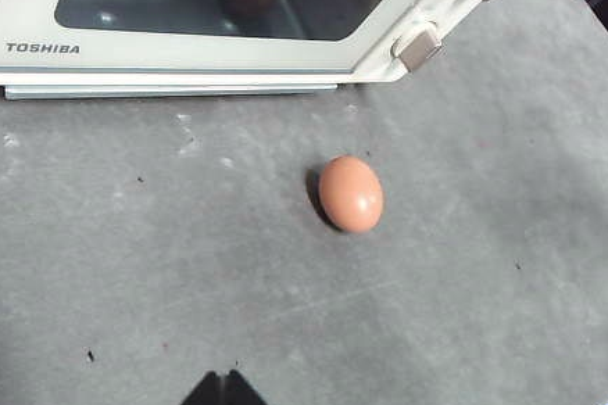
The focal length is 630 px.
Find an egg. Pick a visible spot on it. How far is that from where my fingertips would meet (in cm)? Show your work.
Where the fingertips would meet: at (229, 387), depth: about 12.3 cm
Egg: at (351, 193), depth: about 45.1 cm
Forward = object depth - fingertip depth = 45.1 - 12.3 = 32.8 cm
Right of the fingertips: about 9.0 cm
Down from the fingertips: about -6.1 cm
Distance = sqrt(forward^2 + right^2 + down^2) = sqrt(32.8^2 + 9.0^2 + (-6.1)^2) = 34.6 cm
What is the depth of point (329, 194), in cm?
45.5
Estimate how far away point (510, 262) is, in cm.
54.8
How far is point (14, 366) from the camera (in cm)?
31.1
